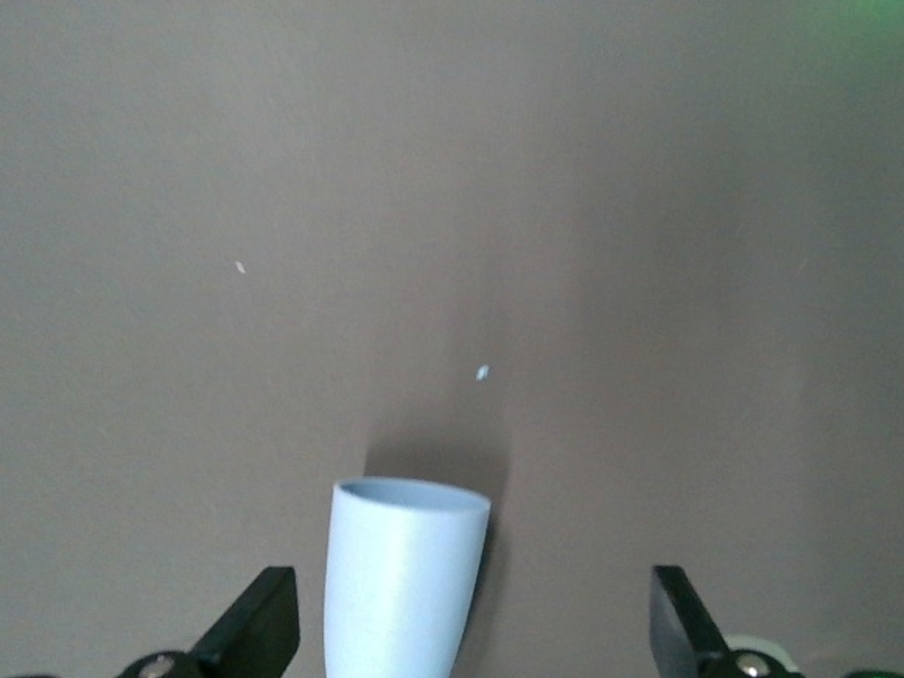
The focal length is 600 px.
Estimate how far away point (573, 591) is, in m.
0.349
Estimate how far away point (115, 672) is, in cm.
31.1
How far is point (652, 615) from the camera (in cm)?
14.7
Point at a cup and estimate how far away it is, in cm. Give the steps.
Location: (403, 607)
Edges: (324, 597), (469, 613)
Apparent size = √((469 − 324)² + (613 − 597)²) = 146 px
Actual size ≈ 6.8 cm
Distance from the camera = focal length × actual size ÷ apparent size = 600 × 6.8 ÷ 146 = 27.9 cm
